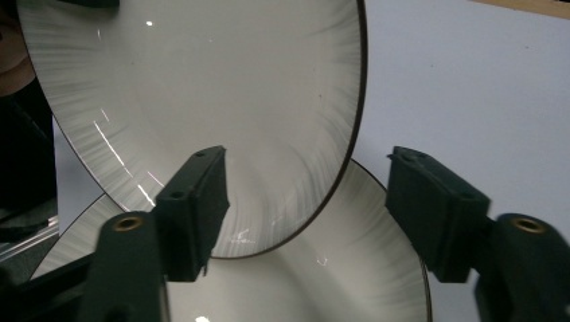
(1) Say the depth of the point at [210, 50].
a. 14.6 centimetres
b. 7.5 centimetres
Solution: a
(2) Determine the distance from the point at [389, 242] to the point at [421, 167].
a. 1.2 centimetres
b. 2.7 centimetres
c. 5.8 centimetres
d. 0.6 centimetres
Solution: c
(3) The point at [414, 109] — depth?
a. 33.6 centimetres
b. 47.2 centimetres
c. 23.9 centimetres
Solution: c
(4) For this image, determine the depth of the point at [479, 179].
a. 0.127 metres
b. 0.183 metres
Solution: b
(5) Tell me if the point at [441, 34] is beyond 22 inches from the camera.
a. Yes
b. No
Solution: b
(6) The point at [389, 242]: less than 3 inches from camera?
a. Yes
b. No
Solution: b
